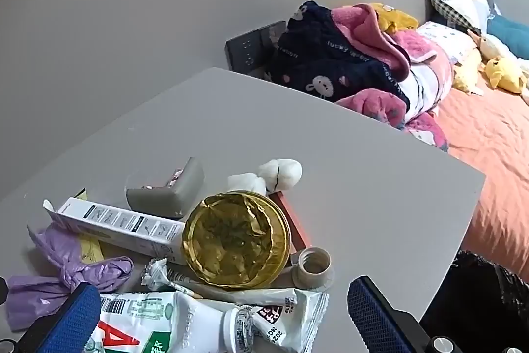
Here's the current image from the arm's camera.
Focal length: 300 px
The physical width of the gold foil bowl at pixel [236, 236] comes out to 0.077 m.
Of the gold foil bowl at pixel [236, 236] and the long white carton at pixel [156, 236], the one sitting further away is the long white carton.
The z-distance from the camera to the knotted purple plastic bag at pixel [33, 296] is 0.228 m.
